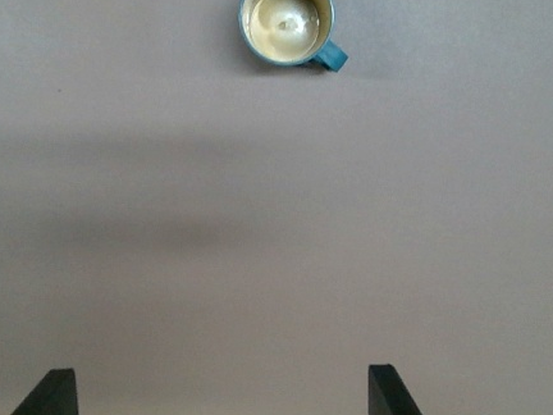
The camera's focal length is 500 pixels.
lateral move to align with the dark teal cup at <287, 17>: Right by 4.5 cm
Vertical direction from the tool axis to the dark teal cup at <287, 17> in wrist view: Up
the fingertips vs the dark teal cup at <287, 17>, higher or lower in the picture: Lower
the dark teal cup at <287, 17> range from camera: 51.6 cm
